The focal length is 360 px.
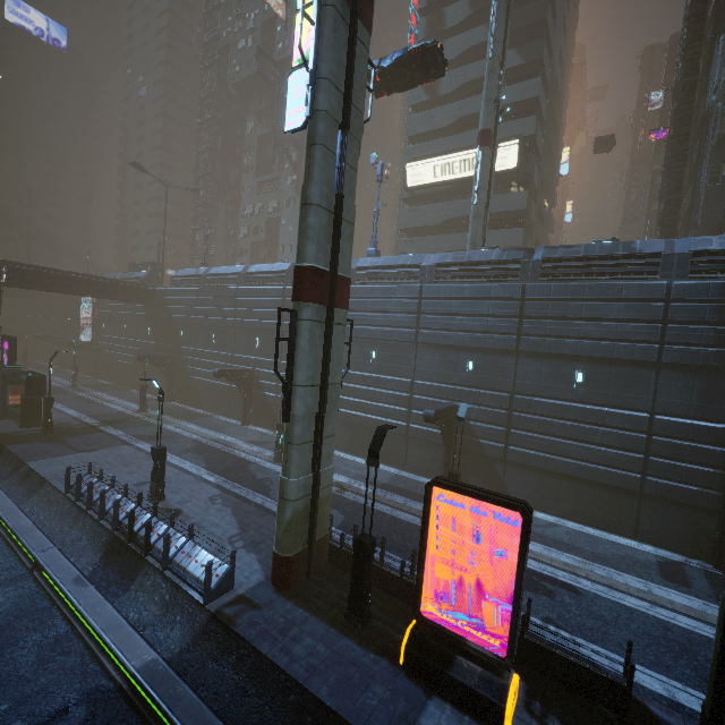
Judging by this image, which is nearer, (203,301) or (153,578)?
(153,578)

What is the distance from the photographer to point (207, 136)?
58531 millimetres

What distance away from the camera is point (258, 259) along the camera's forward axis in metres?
54.1

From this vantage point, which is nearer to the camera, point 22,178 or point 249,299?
point 249,299

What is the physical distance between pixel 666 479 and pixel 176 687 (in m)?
19.8

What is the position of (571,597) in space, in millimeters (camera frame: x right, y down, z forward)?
(7162, 8055, 12422)

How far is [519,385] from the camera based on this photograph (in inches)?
774

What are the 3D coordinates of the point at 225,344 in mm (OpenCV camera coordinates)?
(-12662, -1629, 33625)

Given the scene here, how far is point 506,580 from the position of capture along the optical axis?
42.8 feet

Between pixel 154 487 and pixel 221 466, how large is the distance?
525 centimetres

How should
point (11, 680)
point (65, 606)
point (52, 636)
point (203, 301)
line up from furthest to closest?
point (203, 301)
point (65, 606)
point (52, 636)
point (11, 680)

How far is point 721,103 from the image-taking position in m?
22.9

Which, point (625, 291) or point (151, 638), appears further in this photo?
point (625, 291)

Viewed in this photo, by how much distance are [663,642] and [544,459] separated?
28.6 feet

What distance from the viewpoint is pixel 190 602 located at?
1092 cm

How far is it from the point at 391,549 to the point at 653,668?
815cm

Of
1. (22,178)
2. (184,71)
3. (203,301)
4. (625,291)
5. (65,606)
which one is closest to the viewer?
(65,606)

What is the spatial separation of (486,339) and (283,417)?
44.6 feet

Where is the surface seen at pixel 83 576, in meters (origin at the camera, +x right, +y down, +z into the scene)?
(-9.18, 7.02, 11.91)

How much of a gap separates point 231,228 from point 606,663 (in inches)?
2358

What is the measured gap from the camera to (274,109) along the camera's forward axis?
153 ft

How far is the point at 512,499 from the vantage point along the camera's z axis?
8117 mm

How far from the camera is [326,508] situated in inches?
500
